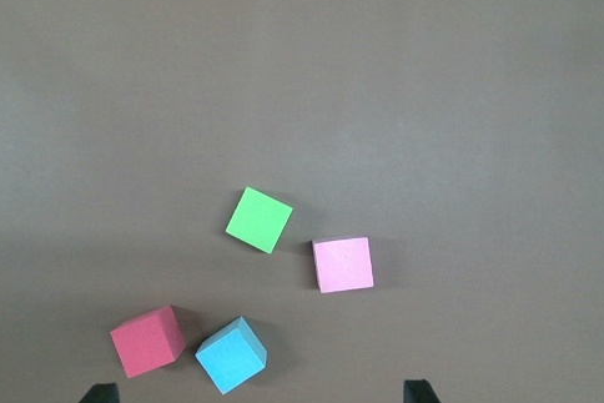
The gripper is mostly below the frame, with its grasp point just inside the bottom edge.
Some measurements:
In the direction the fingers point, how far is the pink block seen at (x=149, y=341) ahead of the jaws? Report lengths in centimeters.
Still 39 centimeters.
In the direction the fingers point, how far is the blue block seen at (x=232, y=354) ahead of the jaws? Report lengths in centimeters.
Still 39 centimeters.
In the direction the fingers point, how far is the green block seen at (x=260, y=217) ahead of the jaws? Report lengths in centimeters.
Still 40 centimeters.
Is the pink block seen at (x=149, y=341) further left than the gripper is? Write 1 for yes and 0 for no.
1
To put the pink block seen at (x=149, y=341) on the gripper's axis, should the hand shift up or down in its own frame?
Go down.
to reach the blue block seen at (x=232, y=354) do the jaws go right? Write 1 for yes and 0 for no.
0
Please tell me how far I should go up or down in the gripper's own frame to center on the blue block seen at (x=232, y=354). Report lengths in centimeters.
It's 15 centimeters down.
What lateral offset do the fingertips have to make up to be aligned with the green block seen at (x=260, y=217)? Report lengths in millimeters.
Just about 26 millimeters left.
